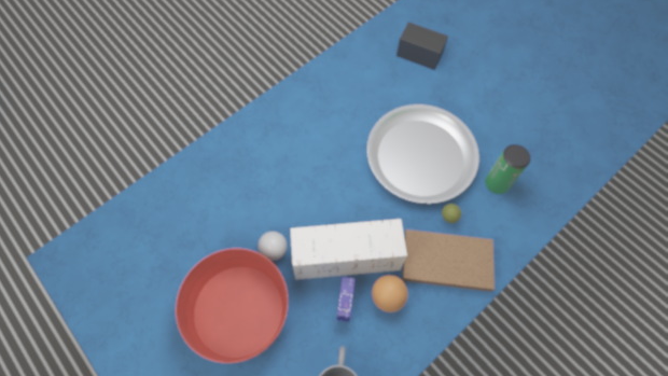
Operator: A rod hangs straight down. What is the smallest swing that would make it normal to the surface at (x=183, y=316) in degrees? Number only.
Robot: 81
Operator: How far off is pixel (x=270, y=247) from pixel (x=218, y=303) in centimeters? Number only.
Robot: 14.7
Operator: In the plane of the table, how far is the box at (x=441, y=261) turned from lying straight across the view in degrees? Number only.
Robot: 6
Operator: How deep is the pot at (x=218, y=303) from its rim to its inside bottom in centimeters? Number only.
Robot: 7.4
